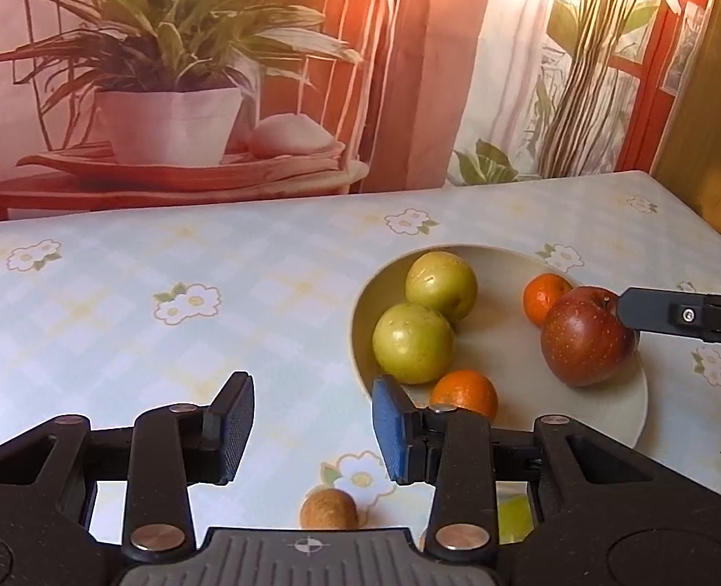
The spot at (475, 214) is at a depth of 46.1 cm.
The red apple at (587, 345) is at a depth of 27.9 cm.
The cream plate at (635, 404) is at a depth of 28.5 cm.
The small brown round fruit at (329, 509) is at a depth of 21.6 cm.
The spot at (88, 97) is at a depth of 40.7 cm.
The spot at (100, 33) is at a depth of 36.9 cm.
